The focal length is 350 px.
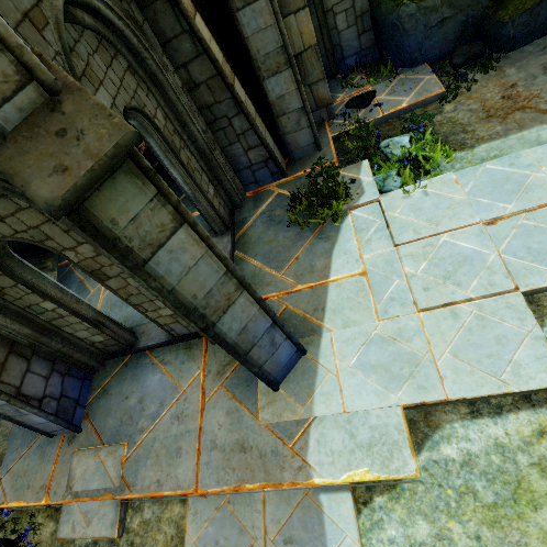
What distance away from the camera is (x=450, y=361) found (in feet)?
14.0

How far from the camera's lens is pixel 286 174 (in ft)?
24.0

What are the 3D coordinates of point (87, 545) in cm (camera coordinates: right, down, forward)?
(-268, 391, 471)

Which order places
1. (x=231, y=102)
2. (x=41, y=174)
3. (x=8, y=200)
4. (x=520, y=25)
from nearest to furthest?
(x=41, y=174), (x=8, y=200), (x=231, y=102), (x=520, y=25)

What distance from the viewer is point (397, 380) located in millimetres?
4325

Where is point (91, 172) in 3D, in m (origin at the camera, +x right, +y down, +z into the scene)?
(-1.24, -0.67, 2.33)

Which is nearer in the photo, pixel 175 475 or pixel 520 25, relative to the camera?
pixel 175 475

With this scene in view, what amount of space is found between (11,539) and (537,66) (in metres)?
11.9

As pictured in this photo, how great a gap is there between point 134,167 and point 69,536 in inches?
211

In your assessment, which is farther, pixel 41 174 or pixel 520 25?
pixel 520 25

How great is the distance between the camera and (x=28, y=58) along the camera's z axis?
7.28ft

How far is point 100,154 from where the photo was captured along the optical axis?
2.36 metres

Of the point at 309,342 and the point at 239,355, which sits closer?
the point at 239,355

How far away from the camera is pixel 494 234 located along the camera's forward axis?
5055 millimetres

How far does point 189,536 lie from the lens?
14.0ft

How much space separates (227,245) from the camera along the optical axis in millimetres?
6639

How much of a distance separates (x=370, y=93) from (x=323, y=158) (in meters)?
2.07

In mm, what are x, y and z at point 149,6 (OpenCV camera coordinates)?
(-1740, -3711, 4967)

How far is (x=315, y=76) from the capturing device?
23.9 ft

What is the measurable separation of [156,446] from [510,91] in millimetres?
8422

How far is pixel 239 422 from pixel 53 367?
10.9 ft

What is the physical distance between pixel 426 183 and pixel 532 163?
1385mm

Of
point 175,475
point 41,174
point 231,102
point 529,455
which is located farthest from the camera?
point 231,102
